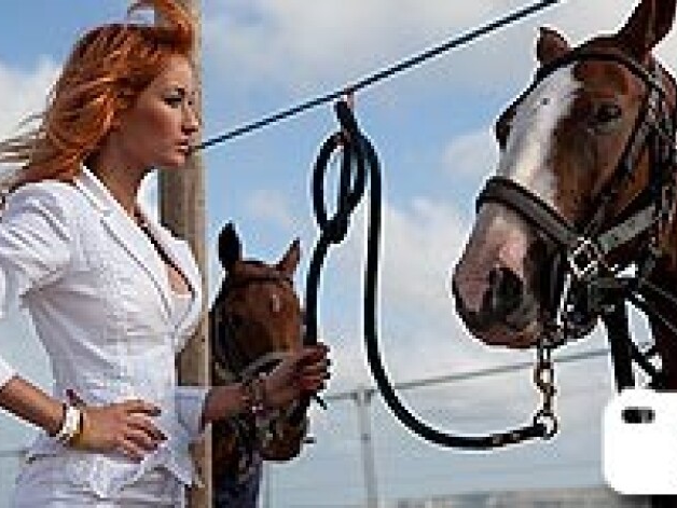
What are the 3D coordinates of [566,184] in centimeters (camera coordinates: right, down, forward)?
(48, -15, 292)

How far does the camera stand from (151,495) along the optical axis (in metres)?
2.38

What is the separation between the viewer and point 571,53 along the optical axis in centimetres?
314

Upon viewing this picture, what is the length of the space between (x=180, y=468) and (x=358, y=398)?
251 inches

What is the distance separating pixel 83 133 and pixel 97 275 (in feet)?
0.86

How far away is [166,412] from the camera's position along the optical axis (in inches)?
96.7

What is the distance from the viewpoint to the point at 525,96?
3.11m

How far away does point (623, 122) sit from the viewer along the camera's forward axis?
3048mm

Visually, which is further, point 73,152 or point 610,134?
point 610,134

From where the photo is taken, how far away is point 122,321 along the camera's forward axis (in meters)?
2.34

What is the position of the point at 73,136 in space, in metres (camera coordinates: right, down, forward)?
(-0.46, -0.20, 2.40)

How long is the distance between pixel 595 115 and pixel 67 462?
1.40 metres

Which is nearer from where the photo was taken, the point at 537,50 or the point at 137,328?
the point at 137,328

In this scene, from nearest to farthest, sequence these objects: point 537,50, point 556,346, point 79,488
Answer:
point 79,488 < point 556,346 < point 537,50

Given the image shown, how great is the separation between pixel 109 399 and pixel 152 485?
0.57 ft

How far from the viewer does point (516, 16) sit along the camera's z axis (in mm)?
3186

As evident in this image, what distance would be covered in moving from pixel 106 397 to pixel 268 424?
7.39ft

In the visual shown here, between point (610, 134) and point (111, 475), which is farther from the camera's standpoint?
point (610, 134)

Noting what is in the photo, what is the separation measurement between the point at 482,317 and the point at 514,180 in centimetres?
31

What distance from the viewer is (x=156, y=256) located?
2.46 metres

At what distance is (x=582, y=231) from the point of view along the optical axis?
2919mm

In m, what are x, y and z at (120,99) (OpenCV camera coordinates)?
(-0.39, -0.27, 2.44)

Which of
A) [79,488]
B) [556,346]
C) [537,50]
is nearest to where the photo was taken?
[79,488]
